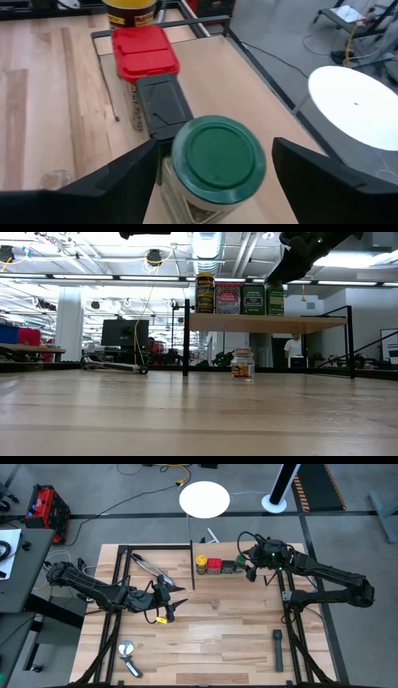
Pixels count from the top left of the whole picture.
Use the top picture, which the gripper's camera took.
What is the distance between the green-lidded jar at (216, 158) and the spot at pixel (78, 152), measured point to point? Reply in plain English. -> Estimated: 33.1 cm.
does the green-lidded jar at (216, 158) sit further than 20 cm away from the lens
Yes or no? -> no
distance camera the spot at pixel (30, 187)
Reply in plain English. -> Around 30.2 cm.
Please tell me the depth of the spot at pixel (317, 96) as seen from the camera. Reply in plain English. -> Roughly 74.2 cm from the viewpoint.
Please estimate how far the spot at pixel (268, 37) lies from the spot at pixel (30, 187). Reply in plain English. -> Close to 233.6 cm.
